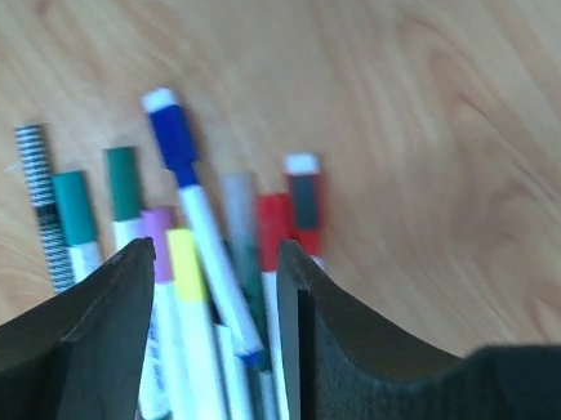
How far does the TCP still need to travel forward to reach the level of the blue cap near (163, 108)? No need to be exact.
roughly 0.08 metres
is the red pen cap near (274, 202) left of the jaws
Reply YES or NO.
NO
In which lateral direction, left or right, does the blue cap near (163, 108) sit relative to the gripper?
left
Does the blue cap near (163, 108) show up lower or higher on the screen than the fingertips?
higher
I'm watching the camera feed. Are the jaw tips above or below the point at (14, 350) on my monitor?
above
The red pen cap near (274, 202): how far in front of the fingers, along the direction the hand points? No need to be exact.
roughly 0.05 metres
